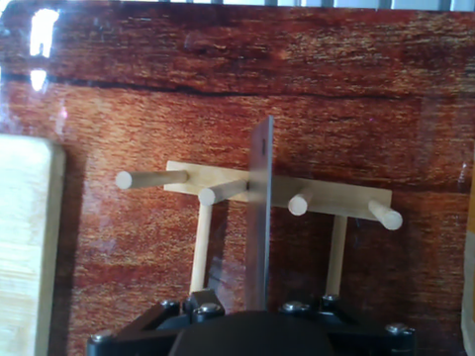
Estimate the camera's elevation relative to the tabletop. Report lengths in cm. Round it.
The camera is at 32 cm.
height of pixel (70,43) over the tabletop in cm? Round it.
Its height is 0 cm.
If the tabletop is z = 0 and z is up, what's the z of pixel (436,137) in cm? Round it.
Its height is 0 cm.
